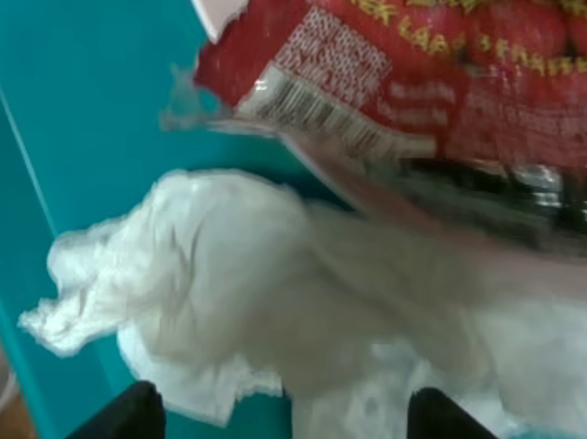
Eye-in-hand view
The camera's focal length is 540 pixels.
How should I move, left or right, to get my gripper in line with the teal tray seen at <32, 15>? Left
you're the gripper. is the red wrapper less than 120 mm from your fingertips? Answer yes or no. Yes
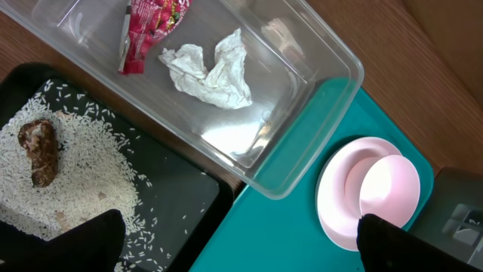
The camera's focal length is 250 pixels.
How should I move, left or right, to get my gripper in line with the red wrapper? Left
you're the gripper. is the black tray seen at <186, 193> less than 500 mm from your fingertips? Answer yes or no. Yes
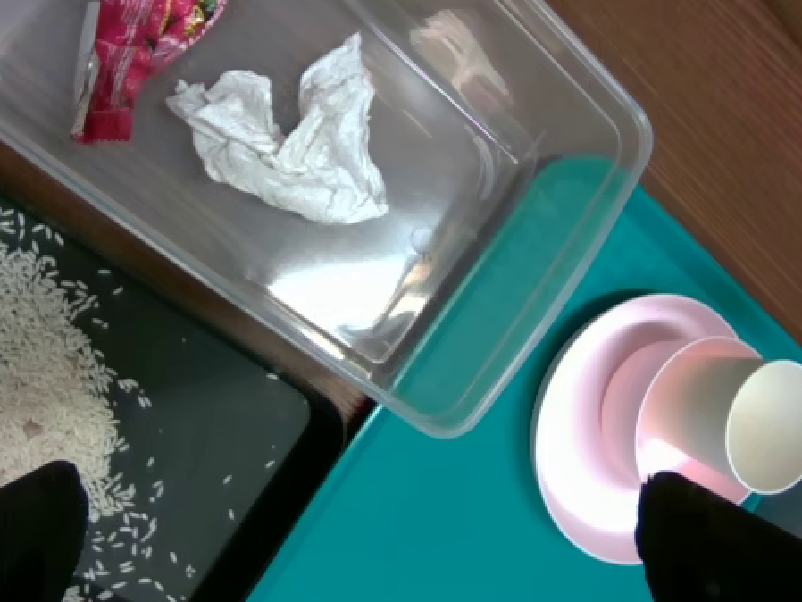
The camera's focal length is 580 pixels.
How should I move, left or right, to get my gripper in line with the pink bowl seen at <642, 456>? Right
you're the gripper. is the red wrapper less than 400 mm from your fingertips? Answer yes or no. Yes
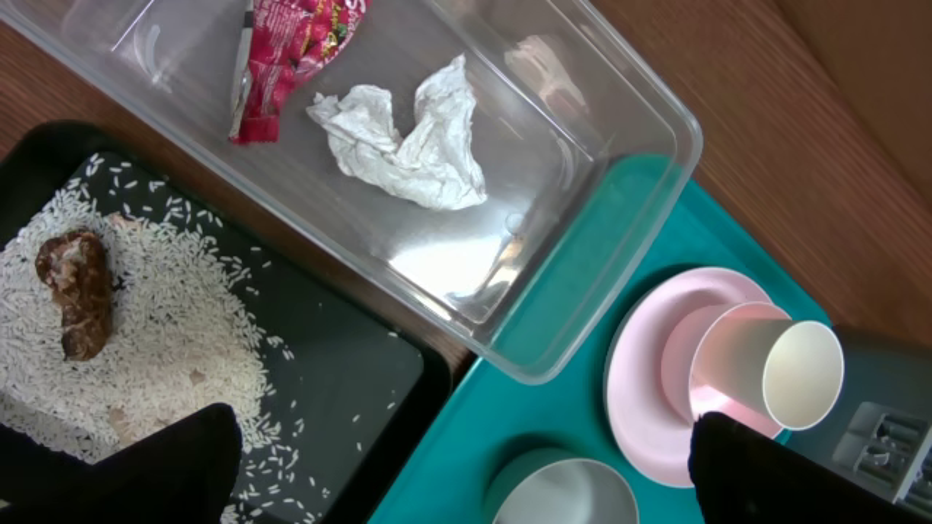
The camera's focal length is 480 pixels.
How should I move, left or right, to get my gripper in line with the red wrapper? Left
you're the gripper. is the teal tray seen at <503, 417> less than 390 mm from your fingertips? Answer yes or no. Yes
